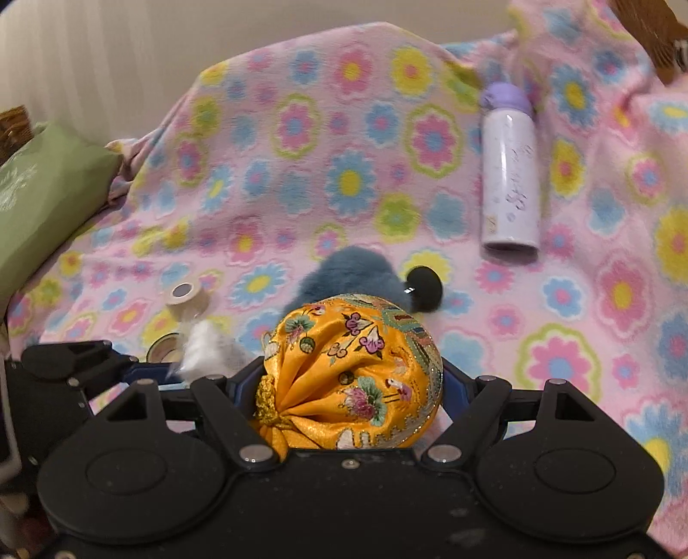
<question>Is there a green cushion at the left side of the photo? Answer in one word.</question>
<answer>Yes</answer>
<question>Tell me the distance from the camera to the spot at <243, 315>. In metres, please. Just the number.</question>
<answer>0.308</answer>
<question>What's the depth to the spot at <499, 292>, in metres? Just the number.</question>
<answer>0.267</answer>
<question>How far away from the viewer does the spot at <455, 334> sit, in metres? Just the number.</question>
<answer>0.241</answer>
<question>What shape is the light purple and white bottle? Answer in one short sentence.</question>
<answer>The bottle is a tall cylinder.</answer>
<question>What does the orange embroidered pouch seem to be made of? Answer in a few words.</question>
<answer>Shiny satin-like fabric</answer>
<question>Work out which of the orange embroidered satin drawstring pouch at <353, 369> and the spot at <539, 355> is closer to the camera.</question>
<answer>orange embroidered satin drawstring pouch at <353, 369></answer>
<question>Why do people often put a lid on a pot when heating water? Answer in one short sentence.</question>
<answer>A lid keeps heat in so the water boils faster.</answer>
